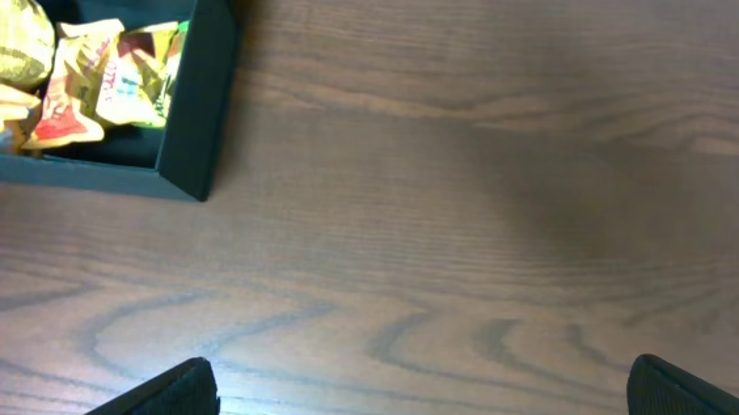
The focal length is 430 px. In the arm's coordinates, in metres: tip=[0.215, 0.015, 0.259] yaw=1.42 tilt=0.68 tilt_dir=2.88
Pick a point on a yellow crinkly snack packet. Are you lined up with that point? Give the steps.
Yellow crinkly snack packet: pixel (132, 83)
Where the gripper would land, going straight down: (386, 353)
Gap right in the picture ≈ -0.214 m
Gap up in the picture ≈ 0.213 m
Picture right, in the arm's axes = (cos(yaw), sin(yaw)) = (cos(1.42), sin(1.42)) = (0.150, 0.989)
Picture up, in the arm's axes = (-sin(yaw), cos(yaw)) = (-0.989, 0.150)
Move = gap right × picture right + gap up × picture up = -0.214 × (0.150, 0.989) + 0.213 × (-0.989, 0.150) = (-0.243, -0.180) m
New position = tip + move = (0.215, 0.015) + (-0.243, -0.180) = (-0.028, -0.165) m
Length of the move = √((-0.243)² + (-0.180)²) = 0.302 m
Lined up (within 0.02 m)? 0.302 ≥ 0.02, so no
